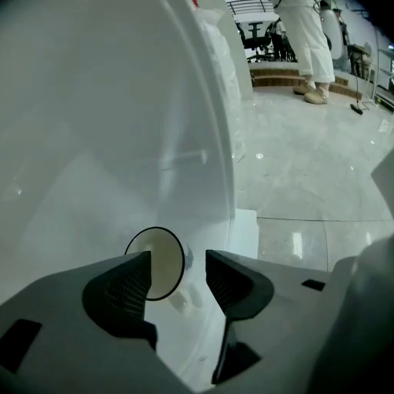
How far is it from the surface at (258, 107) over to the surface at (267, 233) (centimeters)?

88.1 cm

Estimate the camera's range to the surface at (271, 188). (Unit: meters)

0.319 m

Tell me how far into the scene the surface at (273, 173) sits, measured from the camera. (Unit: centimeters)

34.5 cm

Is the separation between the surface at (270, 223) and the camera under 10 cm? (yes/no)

No

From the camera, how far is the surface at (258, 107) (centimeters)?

68.1 cm

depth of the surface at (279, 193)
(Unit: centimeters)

30.4 cm

